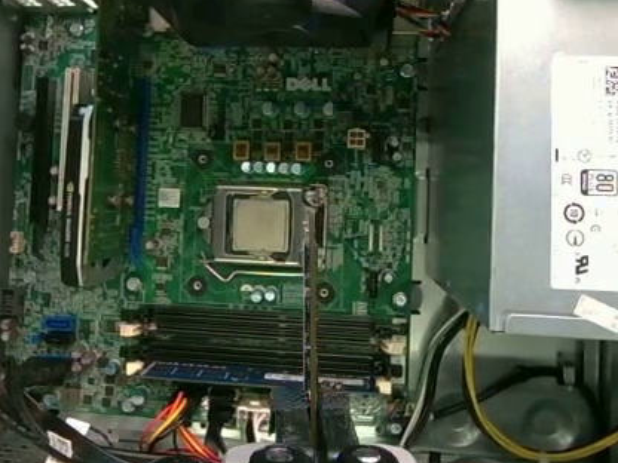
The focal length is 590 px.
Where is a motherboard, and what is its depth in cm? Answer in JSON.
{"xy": [170, 159], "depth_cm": 35.5}
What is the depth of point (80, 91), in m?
0.351
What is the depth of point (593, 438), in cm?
32.4
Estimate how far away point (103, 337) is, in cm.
35.3
